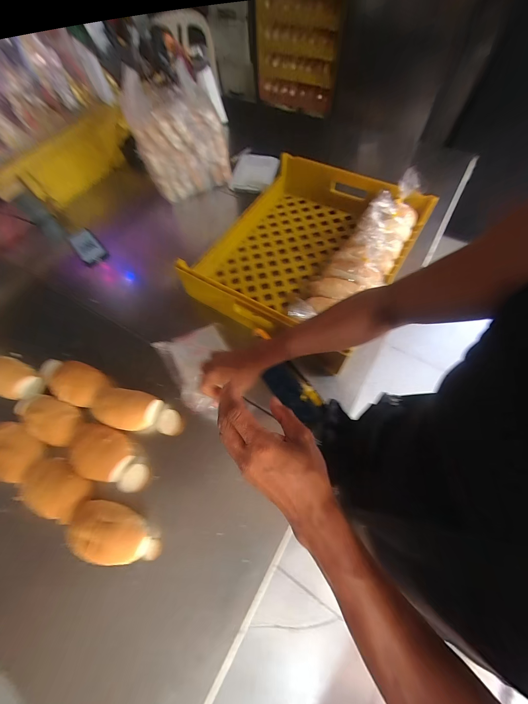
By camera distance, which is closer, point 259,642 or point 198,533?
point 198,533

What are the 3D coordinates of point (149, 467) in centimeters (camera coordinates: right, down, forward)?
(-25.0, 25.2, 55.5)

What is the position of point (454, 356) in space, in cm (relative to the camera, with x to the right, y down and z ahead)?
(43.1, 1.1, 57.7)

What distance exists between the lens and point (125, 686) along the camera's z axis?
41.4cm

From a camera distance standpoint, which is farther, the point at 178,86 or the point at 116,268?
the point at 116,268

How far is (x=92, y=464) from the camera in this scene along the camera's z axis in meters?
0.522

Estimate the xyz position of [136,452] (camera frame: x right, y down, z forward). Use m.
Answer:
(-0.283, 0.223, 0.565)

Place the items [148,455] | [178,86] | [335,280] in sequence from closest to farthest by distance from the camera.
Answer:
[148,455]
[335,280]
[178,86]

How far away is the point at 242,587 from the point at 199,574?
85 mm

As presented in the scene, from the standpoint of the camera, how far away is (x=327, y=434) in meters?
0.533

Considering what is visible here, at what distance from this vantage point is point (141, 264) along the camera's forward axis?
1.176 metres

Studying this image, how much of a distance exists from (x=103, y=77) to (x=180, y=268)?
2.524 ft

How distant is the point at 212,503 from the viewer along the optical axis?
1.751ft

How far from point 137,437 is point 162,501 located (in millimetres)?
151

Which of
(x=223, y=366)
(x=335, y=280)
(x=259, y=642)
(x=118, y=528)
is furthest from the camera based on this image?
(x=259, y=642)

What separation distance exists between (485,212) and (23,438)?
1.545 m

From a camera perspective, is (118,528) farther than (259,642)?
No

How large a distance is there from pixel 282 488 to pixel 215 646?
432 millimetres

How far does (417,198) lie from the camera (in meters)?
0.716

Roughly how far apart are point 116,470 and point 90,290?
88.6cm

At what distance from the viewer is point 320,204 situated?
87.7 centimetres

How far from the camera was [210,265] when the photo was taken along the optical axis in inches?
29.93

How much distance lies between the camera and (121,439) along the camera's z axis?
0.561 metres
